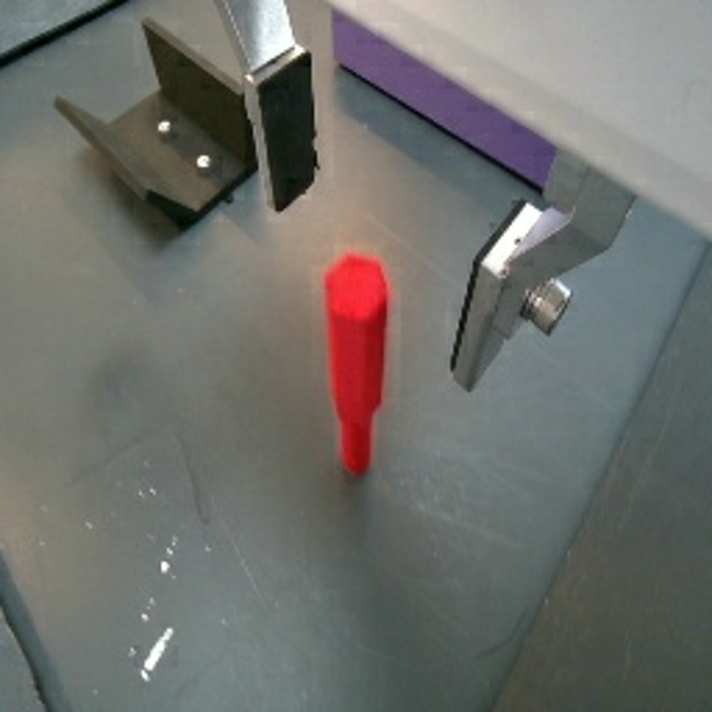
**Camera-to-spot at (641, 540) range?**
about 18 centimetres

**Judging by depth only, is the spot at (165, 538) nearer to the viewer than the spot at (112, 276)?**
yep

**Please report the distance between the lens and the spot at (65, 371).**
about 25 centimetres

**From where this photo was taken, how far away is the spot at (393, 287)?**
about 27 centimetres

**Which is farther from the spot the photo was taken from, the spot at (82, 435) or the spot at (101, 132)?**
the spot at (101, 132)

